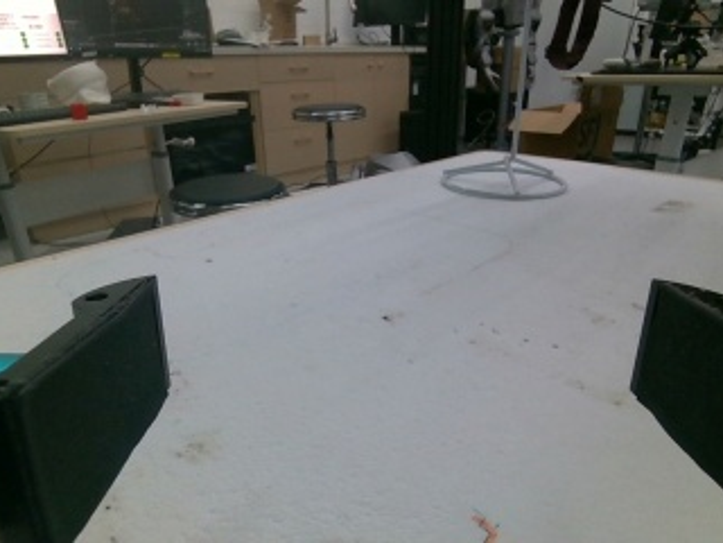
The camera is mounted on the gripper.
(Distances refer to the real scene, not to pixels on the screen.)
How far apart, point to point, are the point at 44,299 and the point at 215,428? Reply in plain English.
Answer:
I get 18.5 cm.
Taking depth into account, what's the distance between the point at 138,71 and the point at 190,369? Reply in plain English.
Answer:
Straight line: 196.1 cm.
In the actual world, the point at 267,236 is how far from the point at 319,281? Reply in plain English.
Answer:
About 10.3 cm apart.
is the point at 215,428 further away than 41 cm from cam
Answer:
No
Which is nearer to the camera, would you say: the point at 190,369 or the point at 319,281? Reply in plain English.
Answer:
The point at 190,369, it seems.
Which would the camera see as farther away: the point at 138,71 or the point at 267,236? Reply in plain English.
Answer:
The more distant is the point at 138,71.
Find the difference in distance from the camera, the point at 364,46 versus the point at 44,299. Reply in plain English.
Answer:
by 298.6 cm
